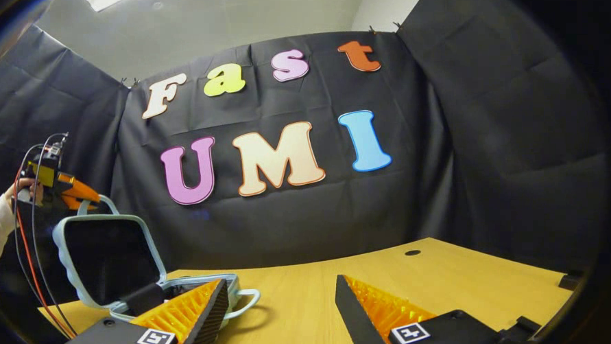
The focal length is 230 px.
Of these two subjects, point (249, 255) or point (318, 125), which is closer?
point (249, 255)

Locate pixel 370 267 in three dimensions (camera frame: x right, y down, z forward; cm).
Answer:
(20.2, 31.5, 57.3)

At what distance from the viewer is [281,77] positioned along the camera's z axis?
1.041 m

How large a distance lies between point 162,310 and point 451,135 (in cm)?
115.1

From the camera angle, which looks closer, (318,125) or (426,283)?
(426,283)

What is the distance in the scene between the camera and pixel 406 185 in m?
0.838

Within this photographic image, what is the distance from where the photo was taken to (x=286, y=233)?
2.668 feet

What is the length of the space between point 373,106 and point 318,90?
0.276 m

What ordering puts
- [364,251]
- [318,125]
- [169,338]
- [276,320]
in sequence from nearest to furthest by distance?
1. [169,338]
2. [276,320]
3. [364,251]
4. [318,125]

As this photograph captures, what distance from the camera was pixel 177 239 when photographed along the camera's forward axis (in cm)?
81.0

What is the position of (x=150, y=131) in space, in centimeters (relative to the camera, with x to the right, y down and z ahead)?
(-82.7, -27.0, 94.9)

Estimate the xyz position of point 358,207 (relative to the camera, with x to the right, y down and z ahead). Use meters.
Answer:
(0.209, 0.152, 0.827)

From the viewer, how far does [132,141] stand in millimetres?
907

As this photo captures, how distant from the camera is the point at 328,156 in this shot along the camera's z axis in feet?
2.930

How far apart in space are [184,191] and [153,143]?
380 mm

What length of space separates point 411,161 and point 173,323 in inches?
37.81

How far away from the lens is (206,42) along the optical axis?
5.705 ft

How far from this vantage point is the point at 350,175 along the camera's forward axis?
0.865 metres

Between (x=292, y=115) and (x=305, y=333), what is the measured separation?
3.009 ft

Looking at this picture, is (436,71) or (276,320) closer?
(276,320)

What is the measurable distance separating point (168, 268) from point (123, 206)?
443 millimetres

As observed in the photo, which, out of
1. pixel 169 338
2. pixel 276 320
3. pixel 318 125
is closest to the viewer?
pixel 169 338

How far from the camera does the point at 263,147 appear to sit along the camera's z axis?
92.0 centimetres
